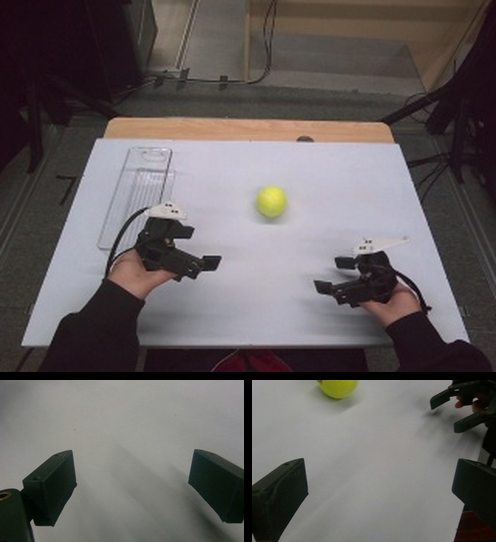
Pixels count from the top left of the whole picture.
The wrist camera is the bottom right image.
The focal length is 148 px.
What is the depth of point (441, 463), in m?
0.260
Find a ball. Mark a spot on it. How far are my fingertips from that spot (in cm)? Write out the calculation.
Where the fingertips would meet: at (377, 463), depth ≈ 11.2 cm
Ball: at (337, 387), depth ≈ 21.5 cm
Ahead = object depth − fingertip depth = 21.5 − 11.2 = 10.3 cm
Right of the fingertips ≈ -4.8 cm
Down from the fingertips ≈ -11.0 cm
Total distance = √(ahead² + right² + down²) = √(10.3² + (-4.8)² + (-11.0)²) = 15.8 cm
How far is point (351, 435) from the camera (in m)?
0.229
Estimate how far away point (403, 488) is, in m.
0.215
